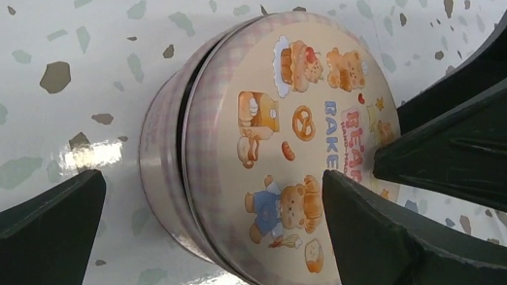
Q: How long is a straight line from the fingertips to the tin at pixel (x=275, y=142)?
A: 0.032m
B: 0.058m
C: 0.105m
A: A
